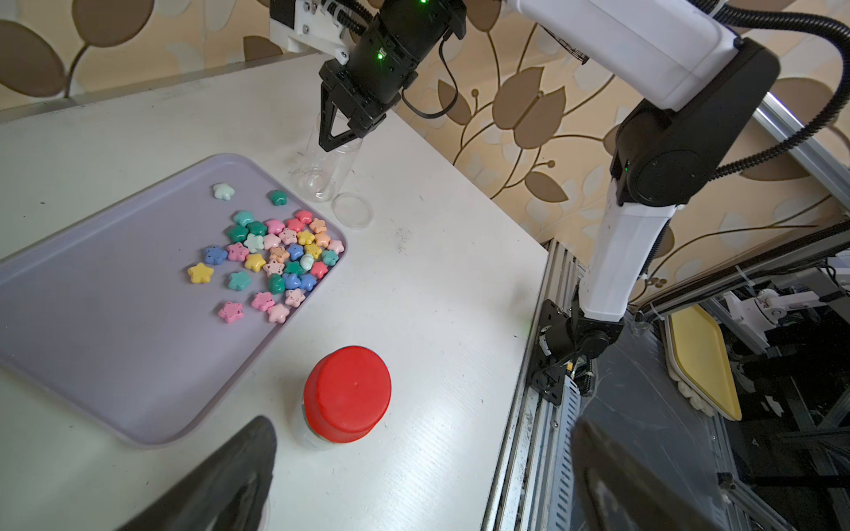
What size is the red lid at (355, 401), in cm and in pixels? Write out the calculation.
Physical span ≈ 6.5 cm
Edge pixels: (315, 366), (378, 421)
Span in pixels = sqrt((378 - 315)^2 + (421 - 366)^2) = 84 px
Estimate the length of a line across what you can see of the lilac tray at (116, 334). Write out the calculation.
Physical span ≈ 22.3 cm
Edge pixels: (83, 221), (247, 368)
Span in pixels = sqrt((247 - 83)^2 + (368 - 221)^2) = 220 px
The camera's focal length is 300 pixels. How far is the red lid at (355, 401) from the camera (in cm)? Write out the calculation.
Distance from the camera = focal length * physical span / span in pixels = 300 * 6.5 / 84 = 23.2 cm
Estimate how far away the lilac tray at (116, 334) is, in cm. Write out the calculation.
Distance from the camera = focal length * physical span / span in pixels = 300 * 22.3 / 220 = 30.4 cm
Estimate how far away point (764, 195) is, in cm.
55.3
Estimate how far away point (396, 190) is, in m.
0.576
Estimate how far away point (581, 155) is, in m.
0.647
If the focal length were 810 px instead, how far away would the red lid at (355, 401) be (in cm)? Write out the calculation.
Distance from the camera = focal length * physical span / span in pixels = 810 * 6.5 / 84 = 62.7 cm
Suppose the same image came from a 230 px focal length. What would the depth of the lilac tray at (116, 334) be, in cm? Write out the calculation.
Distance from the camera = focal length * physical span / span in pixels = 230 * 22.3 / 220 = 23.3 cm
